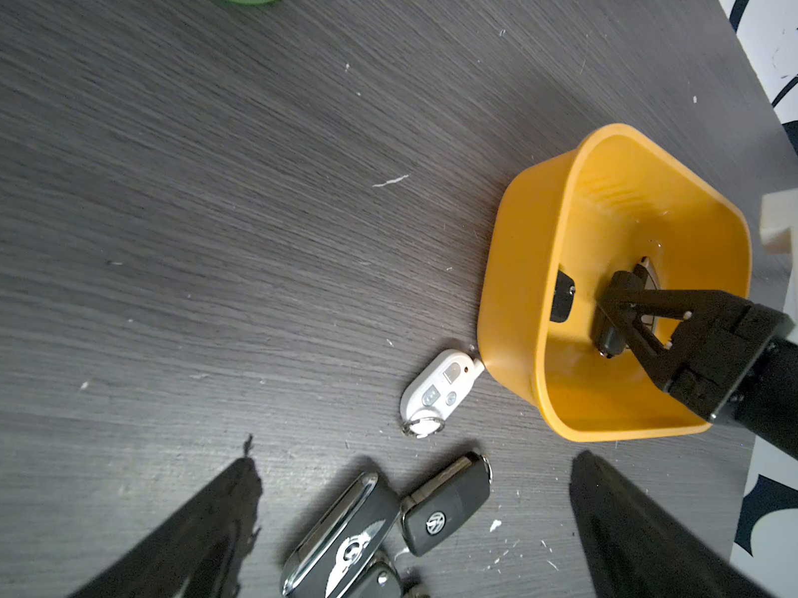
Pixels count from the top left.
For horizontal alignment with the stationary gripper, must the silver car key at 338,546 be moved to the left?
no
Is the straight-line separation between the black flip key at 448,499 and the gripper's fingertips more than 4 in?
yes
